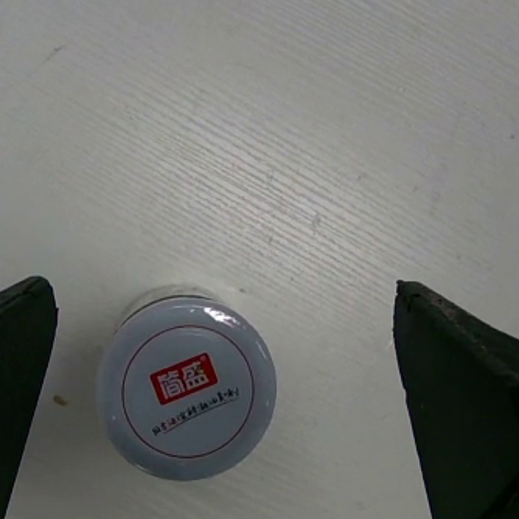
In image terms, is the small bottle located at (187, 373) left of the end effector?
Yes.
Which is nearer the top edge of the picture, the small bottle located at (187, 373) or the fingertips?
The fingertips.
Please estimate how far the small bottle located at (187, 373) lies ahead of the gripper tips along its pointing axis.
Approx. 0.4 inches.
